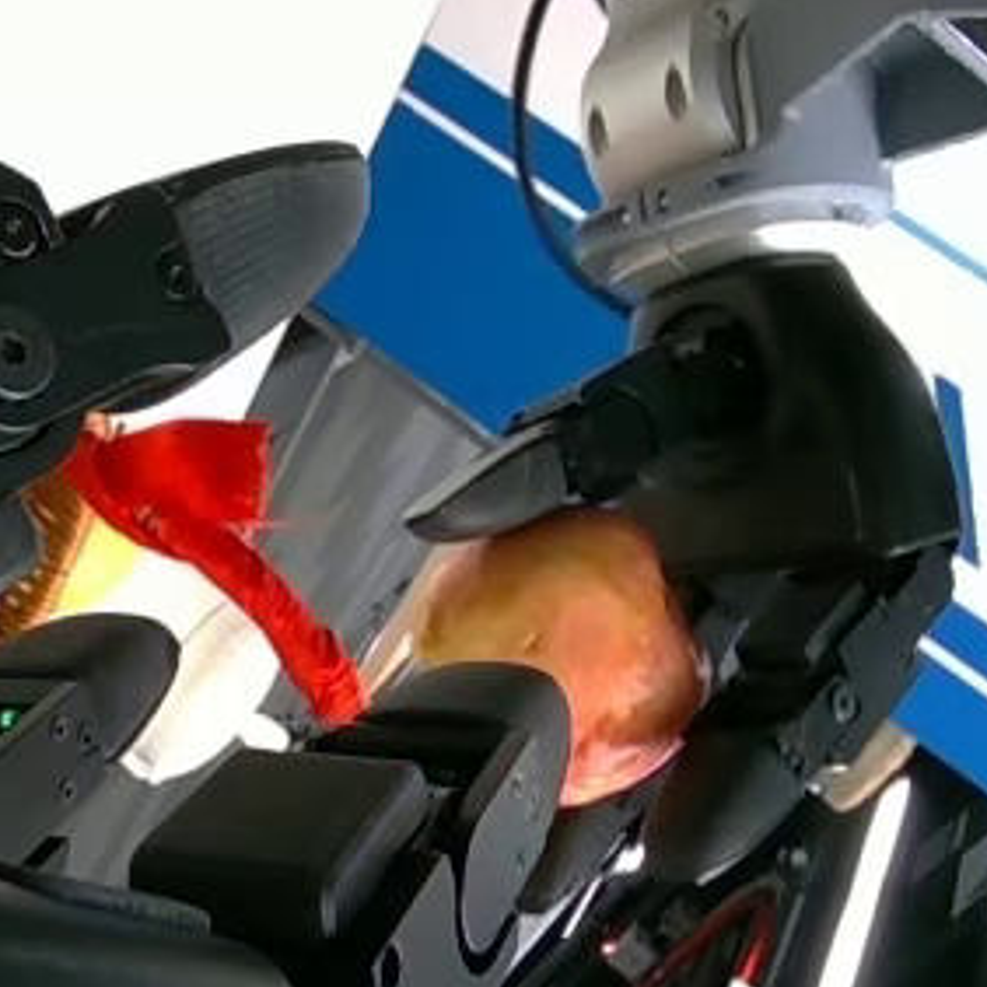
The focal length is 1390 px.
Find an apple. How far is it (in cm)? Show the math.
Pixel: (568, 600)
Edges: (479, 544), (677, 742)
Size in the image = √((677 - 479)² + (742 - 544)²) = 280 px
Actual size ≈ 6.6 cm
Depth = focal length · actual size / size in the image = 1390 · 6.6 / 280 = 32.8 cm
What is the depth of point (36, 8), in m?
0.368
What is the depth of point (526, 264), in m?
1.082
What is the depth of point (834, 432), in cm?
32.0
